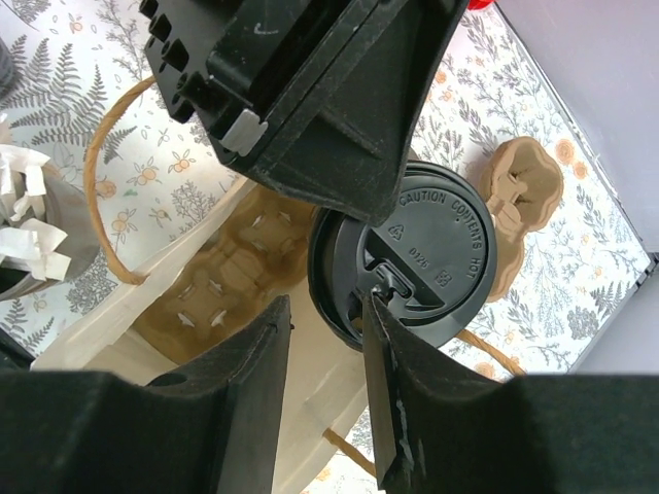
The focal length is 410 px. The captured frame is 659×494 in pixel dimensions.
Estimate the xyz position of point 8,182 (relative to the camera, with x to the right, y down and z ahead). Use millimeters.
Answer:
(-157, -34, 196)

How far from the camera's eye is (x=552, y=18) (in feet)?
1.798

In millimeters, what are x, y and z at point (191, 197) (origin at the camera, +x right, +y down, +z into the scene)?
(-148, -58, 430)

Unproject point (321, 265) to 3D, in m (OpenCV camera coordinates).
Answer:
(-0.003, 0.006, 0.173)

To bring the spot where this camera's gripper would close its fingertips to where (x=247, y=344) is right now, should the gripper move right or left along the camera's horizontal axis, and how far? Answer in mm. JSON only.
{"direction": "left", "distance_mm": 18}

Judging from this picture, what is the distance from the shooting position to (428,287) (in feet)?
0.585

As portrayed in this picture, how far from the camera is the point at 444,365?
82 millimetres

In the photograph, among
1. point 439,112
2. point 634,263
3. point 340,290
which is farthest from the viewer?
point 634,263

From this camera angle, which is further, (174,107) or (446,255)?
(446,255)

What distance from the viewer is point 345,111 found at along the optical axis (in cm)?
11.1

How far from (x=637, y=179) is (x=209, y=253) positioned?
64.4cm

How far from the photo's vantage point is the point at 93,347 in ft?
0.607

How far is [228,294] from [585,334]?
543 mm

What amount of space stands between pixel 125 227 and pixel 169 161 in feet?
0.271

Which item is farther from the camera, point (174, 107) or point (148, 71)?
point (148, 71)

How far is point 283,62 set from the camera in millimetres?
88

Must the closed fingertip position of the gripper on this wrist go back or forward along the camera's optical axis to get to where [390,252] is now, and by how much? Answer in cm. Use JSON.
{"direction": "forward", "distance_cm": 2.3}

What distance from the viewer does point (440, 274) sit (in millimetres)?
178

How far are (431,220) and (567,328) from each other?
0.552m

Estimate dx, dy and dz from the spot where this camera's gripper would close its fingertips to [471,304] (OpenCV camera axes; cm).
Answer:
(6.5, 0.4, 3.1)

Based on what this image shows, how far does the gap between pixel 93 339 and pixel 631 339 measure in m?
0.737

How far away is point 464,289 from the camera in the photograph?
0.181 meters

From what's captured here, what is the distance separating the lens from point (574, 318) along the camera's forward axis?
24.04 inches

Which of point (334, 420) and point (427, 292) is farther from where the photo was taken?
point (334, 420)

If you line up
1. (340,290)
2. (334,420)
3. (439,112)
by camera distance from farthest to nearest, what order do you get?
(439,112) → (334,420) → (340,290)

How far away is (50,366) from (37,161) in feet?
0.357

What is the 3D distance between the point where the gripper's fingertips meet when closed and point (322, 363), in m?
0.113
